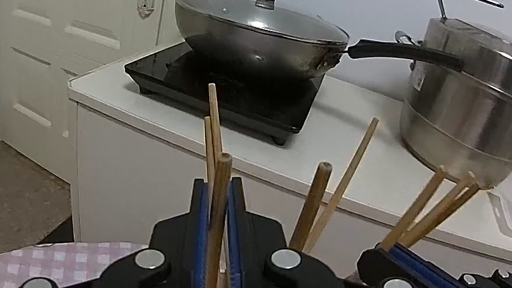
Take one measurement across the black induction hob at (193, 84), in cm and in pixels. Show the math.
Actual size ≈ 28.6 cm
Edges: (124, 68), (308, 112)
Size in the image = √((308 − 124)² + (112 − 68)²) = 189 px
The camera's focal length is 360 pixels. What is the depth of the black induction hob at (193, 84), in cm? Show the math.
Depth = focal length × actual size ÷ size in the image = 360 × 28.6 ÷ 189 = 54.5 cm
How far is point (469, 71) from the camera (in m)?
0.46
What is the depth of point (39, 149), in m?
1.43
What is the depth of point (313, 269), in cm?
7.4
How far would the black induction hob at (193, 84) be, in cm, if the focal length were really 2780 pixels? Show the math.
Depth = focal length × actual size ÷ size in the image = 2780 × 28.6 ÷ 189 = 420.7 cm
